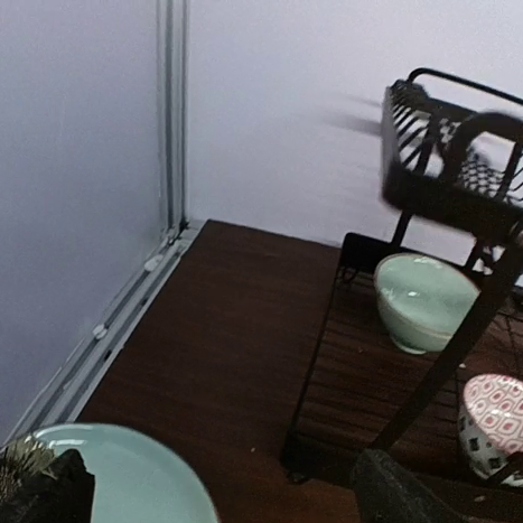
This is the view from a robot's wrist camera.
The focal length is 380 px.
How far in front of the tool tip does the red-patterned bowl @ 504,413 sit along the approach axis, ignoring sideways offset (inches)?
Approx. 4.4 inches.
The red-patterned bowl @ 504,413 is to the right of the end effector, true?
Yes
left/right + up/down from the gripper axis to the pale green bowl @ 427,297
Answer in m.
The sideways and vertical offset from the gripper's axis to the pale green bowl @ 427,297 is 0.202 meters to the right and 0.072 meters down.
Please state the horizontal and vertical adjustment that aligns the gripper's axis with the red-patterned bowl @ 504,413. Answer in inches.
It's 9.3 inches to the right and 4.6 inches down.
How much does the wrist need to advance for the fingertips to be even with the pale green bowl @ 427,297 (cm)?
24.1 centimeters ahead.
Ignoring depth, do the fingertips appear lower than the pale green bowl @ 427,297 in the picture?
Yes.
